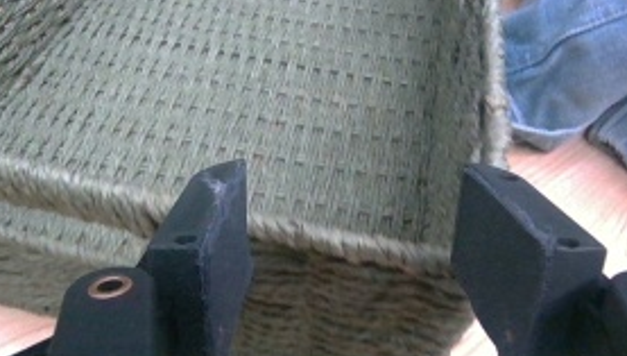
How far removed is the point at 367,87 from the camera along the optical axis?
317 mm

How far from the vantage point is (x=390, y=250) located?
114 mm

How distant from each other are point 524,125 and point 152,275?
248 mm

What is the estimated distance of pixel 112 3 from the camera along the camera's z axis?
35.3cm

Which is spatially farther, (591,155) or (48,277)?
(591,155)

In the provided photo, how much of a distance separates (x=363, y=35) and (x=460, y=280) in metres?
0.278

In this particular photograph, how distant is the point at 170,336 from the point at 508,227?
0.189 ft

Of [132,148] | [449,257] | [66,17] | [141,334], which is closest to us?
[141,334]

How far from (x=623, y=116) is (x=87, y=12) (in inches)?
13.93

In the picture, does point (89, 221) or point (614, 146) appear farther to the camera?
point (614, 146)

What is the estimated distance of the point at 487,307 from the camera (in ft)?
0.290

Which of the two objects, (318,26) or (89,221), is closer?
(89,221)

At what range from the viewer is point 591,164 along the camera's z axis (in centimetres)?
28.8

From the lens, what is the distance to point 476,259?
0.093 m

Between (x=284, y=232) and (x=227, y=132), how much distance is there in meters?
0.197

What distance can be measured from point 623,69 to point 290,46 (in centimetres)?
19.6

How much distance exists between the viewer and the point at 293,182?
271 millimetres

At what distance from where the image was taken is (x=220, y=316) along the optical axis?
8.1 centimetres

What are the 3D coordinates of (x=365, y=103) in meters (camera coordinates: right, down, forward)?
(0.032, -0.047, 0.309)

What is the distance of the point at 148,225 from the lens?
112mm

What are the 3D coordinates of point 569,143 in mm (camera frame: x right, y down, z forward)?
(154, -20, 297)

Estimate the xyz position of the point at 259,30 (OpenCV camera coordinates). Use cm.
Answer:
(-3.8, -10.3, 34.6)

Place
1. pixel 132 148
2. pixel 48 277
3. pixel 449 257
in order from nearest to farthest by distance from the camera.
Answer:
1. pixel 449 257
2. pixel 48 277
3. pixel 132 148
